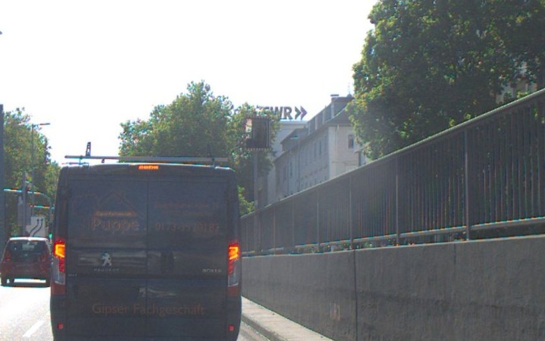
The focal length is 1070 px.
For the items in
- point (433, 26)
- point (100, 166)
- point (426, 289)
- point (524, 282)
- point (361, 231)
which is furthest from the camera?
point (433, 26)

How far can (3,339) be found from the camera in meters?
14.8

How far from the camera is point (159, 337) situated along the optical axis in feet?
35.6

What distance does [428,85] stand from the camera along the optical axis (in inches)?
1543

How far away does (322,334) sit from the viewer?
14552 mm

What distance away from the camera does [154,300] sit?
10876 millimetres

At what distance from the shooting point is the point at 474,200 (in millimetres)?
9536

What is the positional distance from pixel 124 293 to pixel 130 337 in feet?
1.42

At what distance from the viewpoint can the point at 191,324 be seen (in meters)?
10.9

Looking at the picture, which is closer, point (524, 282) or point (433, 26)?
point (524, 282)

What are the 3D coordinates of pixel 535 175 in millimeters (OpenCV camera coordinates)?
(1950, 41, 8272)

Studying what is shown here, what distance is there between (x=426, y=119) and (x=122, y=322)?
32.5 m

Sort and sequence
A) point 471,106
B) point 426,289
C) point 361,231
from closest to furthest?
1. point 426,289
2. point 361,231
3. point 471,106

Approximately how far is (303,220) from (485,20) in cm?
2205

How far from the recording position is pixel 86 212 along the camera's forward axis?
10.8 meters

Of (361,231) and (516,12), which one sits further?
(516,12)

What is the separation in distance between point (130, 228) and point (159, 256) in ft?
1.31

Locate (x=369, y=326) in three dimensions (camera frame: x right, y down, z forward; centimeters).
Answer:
(107, 166, 1205)

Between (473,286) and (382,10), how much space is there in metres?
35.1

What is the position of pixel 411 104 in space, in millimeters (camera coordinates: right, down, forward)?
(5249, -2368, 41883)

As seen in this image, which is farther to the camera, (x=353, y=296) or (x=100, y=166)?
(x=353, y=296)

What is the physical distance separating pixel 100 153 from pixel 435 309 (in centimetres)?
388

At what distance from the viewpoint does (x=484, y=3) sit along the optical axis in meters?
41.2
